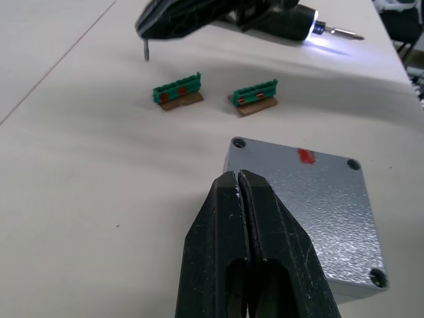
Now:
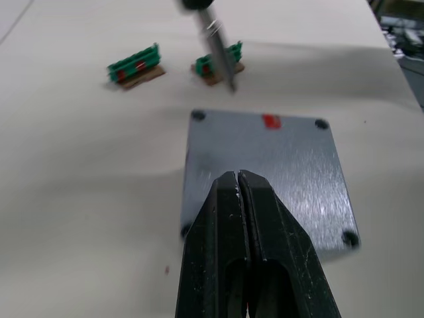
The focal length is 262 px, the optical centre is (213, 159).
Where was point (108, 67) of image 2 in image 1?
[154, 90]
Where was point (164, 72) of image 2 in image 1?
[203, 99]
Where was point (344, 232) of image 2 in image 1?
[373, 272]
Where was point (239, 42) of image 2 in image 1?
[275, 80]
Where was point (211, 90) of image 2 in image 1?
[245, 121]
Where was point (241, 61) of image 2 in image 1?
[275, 96]
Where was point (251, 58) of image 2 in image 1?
[284, 95]
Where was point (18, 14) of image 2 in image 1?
[79, 35]
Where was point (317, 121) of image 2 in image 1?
[349, 161]
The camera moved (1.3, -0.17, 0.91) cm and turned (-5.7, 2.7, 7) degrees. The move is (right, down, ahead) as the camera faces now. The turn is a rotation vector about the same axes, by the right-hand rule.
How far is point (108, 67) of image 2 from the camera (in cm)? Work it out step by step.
In image 1: (154, 90)
Lens distortion: small
Corrected for the turn = (154, 90) rotated by (5.7, -2.7, -7) degrees = (129, 69)
Parallax in x = 129 - 108 = 21 px
Pixels from centre = 129 - 213 = -84 px
Depth = (focal length * move right - pixels from centre * move ahead) / parallax = (262 * 1.3 - (-84) * 0.91) / 21 = (340.6 - (-76.44)) / 21 = 417.04 / 21 = 19.9 cm
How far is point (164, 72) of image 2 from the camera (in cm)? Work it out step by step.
In image 1: (203, 99)
Lens distortion: small
Corrected for the turn = (203, 99) rotated by (5.7, -2.7, -7) degrees = (181, 73)
Parallax in x = 181 - 164 = 17 px
Pixels from centre = 181 - 213 = -32 px
Depth = (focal length * move right - pixels from centre * move ahead) / parallax = (262 * 1.3 - (-32) * 0.91) / 17 = (340.6 - (-29.12)) / 17 = 369.72 / 17 = 21.7 cm
